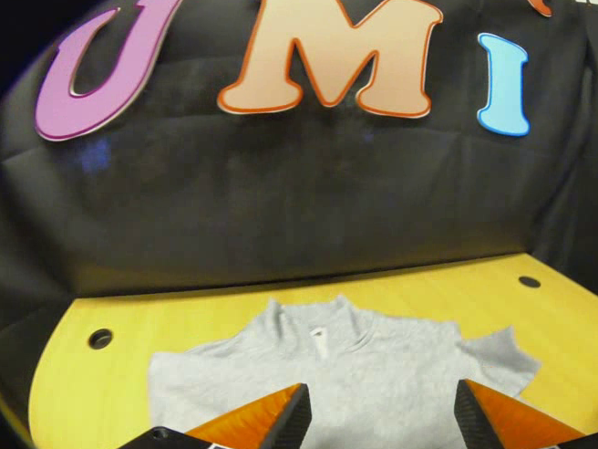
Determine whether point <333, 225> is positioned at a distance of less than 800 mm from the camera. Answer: Yes
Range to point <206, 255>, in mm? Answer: 448 mm
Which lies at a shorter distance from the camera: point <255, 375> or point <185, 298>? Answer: Point <255, 375>
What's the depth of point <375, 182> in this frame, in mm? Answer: 446 mm
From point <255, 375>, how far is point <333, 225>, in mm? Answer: 278 mm
